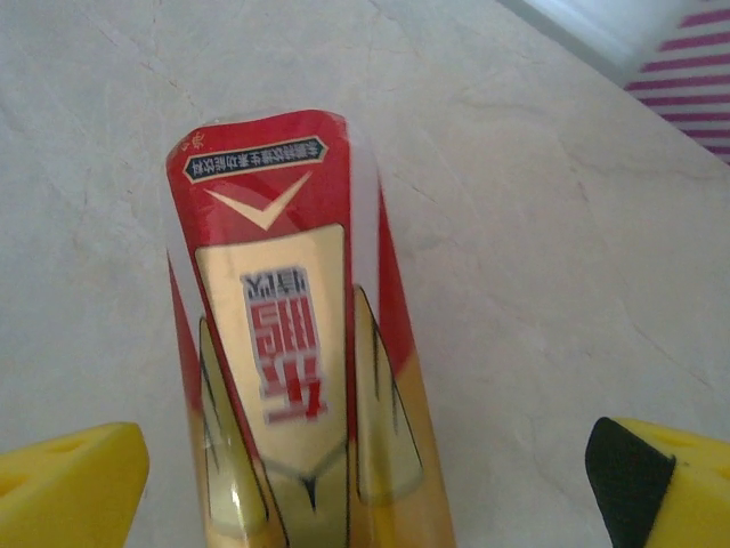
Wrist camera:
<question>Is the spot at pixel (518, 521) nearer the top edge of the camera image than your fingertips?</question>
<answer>No.</answer>
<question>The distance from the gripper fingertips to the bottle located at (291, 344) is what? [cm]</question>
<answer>I'd put it at 2.9 cm.</answer>
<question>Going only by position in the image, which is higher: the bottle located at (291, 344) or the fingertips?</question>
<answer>In the image, the bottle located at (291, 344) appears higher than the fingertips.</answer>
